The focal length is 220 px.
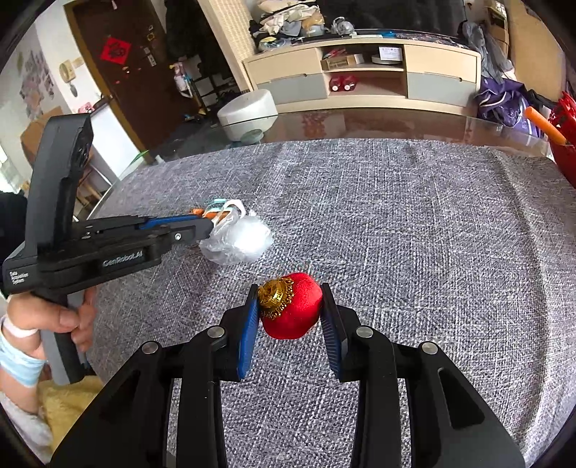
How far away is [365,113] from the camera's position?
1.055 feet

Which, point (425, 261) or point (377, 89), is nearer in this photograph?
point (425, 261)

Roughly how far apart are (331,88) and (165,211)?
53.99 inches

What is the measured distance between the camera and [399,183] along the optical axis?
8.01 inches

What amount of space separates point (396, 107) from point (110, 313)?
4.984 feet

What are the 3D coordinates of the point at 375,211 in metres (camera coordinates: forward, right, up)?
(0.192, 0.080, 0.024)

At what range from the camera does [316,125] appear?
0.33m

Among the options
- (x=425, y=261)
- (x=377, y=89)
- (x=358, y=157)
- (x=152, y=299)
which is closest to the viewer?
(x=425, y=261)

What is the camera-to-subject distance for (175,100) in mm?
1762

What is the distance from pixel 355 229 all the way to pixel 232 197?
0.15m

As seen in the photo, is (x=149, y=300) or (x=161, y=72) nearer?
(x=149, y=300)

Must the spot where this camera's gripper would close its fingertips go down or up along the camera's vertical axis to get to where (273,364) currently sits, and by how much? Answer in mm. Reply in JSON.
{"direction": "down", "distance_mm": 53}

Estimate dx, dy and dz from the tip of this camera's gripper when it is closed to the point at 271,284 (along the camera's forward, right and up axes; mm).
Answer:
(-18, -10, 12)

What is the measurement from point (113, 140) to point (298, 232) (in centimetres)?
183.6

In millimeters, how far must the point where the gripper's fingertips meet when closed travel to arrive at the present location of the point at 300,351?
44

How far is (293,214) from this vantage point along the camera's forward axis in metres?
0.22

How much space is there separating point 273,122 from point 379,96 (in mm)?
1088

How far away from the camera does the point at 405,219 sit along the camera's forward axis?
17.7 cm

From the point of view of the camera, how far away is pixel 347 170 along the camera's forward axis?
236 mm

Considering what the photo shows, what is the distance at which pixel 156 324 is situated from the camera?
0.589 ft

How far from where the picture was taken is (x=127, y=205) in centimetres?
36.6

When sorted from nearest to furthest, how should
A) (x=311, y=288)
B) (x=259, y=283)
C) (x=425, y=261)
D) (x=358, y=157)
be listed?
(x=311, y=288), (x=425, y=261), (x=259, y=283), (x=358, y=157)

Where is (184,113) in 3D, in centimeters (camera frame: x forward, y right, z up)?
(192.9, -111.1, 132.6)

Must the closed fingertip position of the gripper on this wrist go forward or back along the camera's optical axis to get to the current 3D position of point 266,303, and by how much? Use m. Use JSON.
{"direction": "back", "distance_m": 0.024}

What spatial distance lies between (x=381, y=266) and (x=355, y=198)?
77 mm

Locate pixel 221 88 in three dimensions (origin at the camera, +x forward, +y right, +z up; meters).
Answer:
(1.617, -0.599, 1.341)
